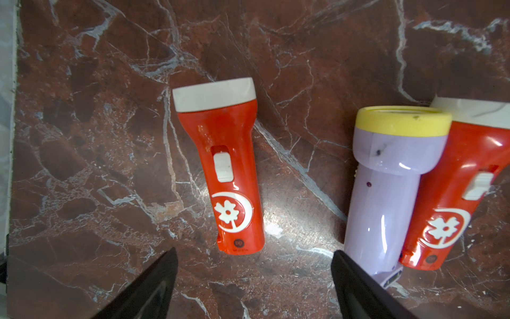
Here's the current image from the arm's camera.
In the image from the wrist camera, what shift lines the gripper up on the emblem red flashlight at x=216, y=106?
To face the emblem red flashlight at x=216, y=106 head-on, the hand should translate 1.9 centimeters to the left and 6.9 centimeters up.
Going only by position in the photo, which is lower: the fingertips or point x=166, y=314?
In the photo, point x=166, y=314 appears lower than the fingertips.
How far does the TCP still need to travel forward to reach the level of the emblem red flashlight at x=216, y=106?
Depth-wise, along the approach, the emblem red flashlight at x=216, y=106 lies in front of the fingers by 2.9 centimeters.
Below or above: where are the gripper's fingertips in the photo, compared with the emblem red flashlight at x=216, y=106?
In the photo, the gripper's fingertips are below the emblem red flashlight at x=216, y=106.
